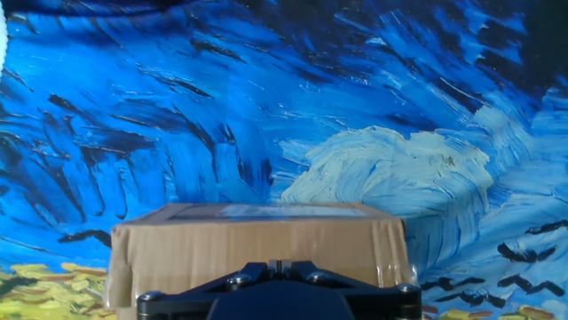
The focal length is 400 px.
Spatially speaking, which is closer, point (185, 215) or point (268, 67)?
point (185, 215)

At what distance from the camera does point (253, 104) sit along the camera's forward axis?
1.417ft

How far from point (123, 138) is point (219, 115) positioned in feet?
0.343

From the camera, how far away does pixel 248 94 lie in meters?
0.432

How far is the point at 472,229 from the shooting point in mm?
434

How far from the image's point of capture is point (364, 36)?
0.437 meters

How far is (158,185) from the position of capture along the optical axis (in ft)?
1.404

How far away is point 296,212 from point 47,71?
1.015 feet

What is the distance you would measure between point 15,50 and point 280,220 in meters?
0.352

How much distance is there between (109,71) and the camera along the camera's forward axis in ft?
1.415

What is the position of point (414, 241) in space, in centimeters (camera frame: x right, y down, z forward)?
(13.7, 9.1, 43.1)

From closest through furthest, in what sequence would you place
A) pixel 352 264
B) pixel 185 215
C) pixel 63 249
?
1. pixel 352 264
2. pixel 185 215
3. pixel 63 249

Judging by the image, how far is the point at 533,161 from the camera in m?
0.437

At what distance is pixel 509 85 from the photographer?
439 mm

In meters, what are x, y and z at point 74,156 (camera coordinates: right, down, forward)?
(-0.224, 0.000, 0.427)

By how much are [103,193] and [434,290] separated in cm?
36.7

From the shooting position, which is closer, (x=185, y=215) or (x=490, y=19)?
(x=185, y=215)

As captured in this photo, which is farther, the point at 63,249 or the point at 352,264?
the point at 63,249

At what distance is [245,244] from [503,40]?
0.362m

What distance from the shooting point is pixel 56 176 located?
426 millimetres

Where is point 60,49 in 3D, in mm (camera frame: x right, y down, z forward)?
(-239, -113, 427)

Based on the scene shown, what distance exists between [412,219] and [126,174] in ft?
1.015

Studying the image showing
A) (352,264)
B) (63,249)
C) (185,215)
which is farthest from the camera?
(63,249)
